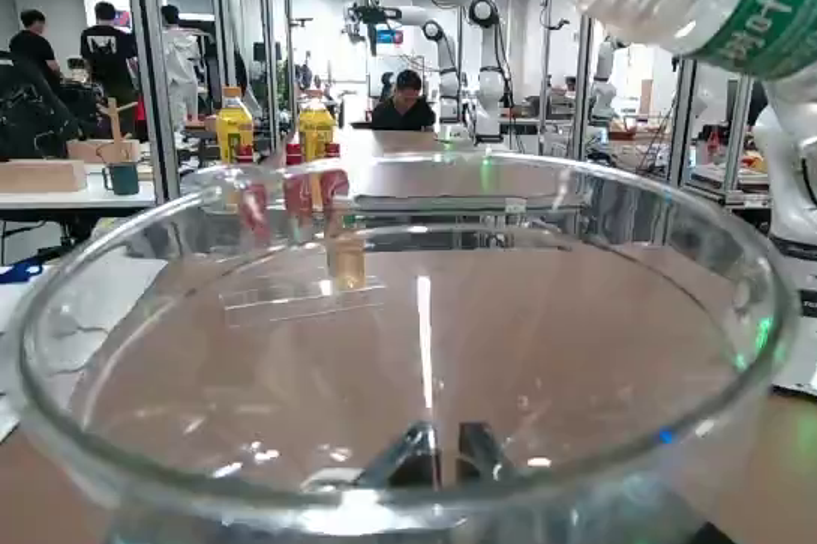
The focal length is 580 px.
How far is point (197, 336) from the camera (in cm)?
13.5
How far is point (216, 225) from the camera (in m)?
0.145
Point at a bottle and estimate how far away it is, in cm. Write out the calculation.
Location: (234, 120)
Endpoints: (233, 87), (233, 162)
Apparent size = 162 - 87 = 75 px
Physical size ≈ 13.7 cm
Depth = focal length · physical size / apparent size = 580 · 13.7 / 75 = 105.9 cm
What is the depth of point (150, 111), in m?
1.187
